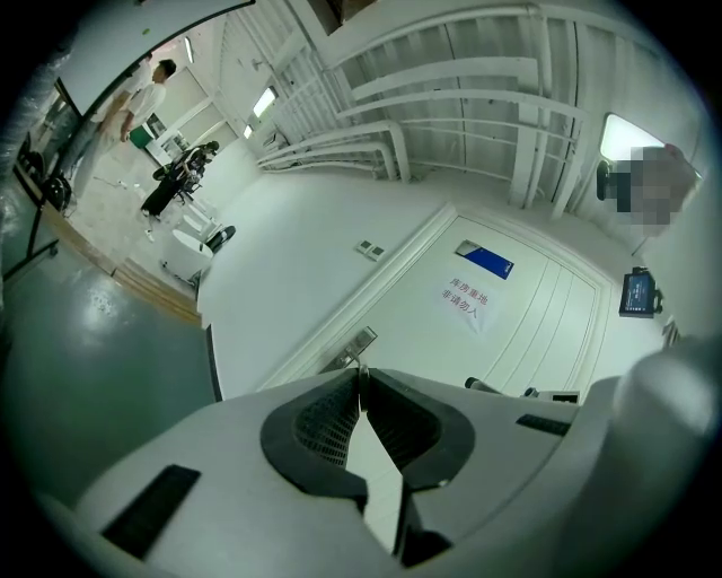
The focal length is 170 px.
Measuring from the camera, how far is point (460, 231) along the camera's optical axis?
87.4 cm

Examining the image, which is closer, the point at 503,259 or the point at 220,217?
the point at 503,259

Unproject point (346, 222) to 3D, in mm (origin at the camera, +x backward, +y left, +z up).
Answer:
(-1282, 104, 503)

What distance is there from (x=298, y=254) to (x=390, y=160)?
1107 millimetres

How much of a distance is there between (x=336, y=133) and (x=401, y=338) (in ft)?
6.281

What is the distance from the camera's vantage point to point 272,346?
92.1 centimetres

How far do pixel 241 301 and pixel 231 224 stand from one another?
257.6cm

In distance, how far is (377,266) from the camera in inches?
37.22

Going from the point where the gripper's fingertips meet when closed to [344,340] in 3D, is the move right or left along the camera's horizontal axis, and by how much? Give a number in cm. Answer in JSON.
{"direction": "left", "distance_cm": 8.3}

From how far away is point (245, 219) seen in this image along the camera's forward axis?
250.6 cm

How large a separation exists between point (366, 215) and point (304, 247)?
1.820ft

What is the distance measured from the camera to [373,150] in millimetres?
1255

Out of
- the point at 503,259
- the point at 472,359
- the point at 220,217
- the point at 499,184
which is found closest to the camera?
the point at 472,359

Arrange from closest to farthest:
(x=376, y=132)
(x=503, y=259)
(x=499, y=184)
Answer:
(x=503, y=259)
(x=499, y=184)
(x=376, y=132)

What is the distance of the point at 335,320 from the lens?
0.844 meters

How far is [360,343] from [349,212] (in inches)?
41.88

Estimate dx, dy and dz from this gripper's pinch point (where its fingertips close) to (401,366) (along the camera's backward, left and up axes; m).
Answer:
(-0.540, -0.159, -0.272)

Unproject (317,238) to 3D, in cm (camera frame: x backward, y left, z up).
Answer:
(-131.3, 34.1, 38.8)

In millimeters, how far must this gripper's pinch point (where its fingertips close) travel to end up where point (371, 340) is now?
668

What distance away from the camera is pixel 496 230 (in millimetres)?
792

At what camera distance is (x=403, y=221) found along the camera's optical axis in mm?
1064

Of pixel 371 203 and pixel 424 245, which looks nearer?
pixel 424 245

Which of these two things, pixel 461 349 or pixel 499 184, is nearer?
pixel 461 349

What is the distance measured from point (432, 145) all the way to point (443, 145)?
0.382ft

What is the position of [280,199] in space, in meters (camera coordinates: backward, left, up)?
(-2.264, 1.203, 1.326)

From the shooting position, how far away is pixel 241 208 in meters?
3.170

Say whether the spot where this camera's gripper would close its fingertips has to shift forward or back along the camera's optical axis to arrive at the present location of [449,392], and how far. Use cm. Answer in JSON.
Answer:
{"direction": "back", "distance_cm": 4.3}
